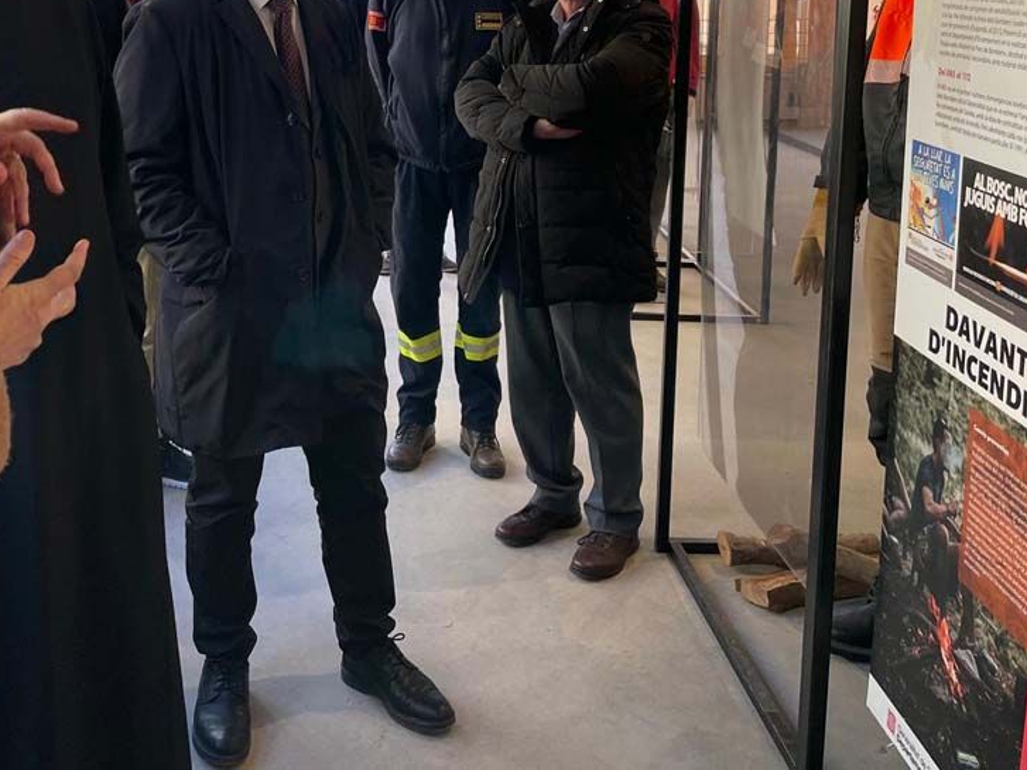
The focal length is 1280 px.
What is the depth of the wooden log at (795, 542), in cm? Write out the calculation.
Edge pixels: (717, 545), (880, 551)
Actual size ≈ 37.8 cm
Apparent size = sqrt((880 - 717)^2 + (551 - 545)^2) = 163 px
Distance from the camera = focal length * actual size / apparent size = 1280 * 37.8 / 163 = 296.8 cm
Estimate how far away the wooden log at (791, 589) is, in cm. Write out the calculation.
Edge pixels: (744, 598), (864, 584)
Actual size ≈ 27.1 cm
Apparent size = sqrt((864 - 744)^2 + (598 - 584)^2) = 121 px
Distance from the camera = focal length * actual size / apparent size = 1280 * 27.1 / 121 = 286.7 cm
